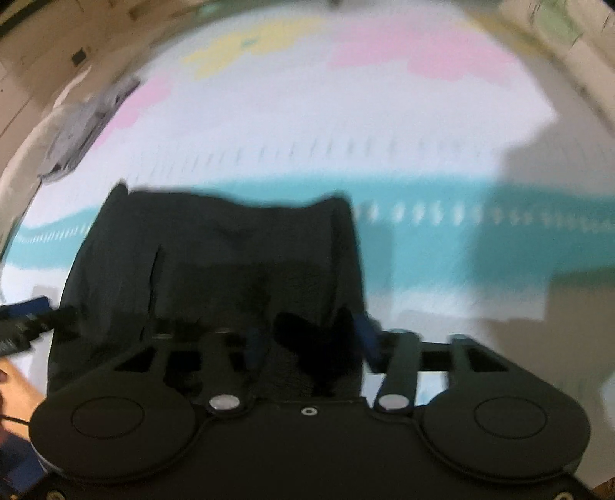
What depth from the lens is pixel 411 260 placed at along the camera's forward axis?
20.3cm

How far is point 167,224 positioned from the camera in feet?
0.755

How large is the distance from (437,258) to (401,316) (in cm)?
5.0

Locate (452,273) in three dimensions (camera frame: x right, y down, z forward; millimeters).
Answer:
(99, 8, 191)

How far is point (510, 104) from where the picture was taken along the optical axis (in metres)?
0.262

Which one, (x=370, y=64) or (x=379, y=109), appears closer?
(x=379, y=109)

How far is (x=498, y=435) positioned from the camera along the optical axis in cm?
4.3

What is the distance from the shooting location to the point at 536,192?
0.663 ft

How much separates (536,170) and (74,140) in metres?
0.823

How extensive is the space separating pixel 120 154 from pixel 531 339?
1.913 feet

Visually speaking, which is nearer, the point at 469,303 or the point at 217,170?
the point at 469,303

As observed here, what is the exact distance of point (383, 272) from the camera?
204 mm

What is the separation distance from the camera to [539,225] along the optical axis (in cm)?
18.8

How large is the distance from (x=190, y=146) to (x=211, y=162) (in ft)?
0.216

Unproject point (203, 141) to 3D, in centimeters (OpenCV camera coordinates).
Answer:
(-14.1, -15.7, 34.1)

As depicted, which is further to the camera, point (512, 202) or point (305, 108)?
point (305, 108)

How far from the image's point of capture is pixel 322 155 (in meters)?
0.273

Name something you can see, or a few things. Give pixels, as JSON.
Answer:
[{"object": "pants", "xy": [230, 261]}]
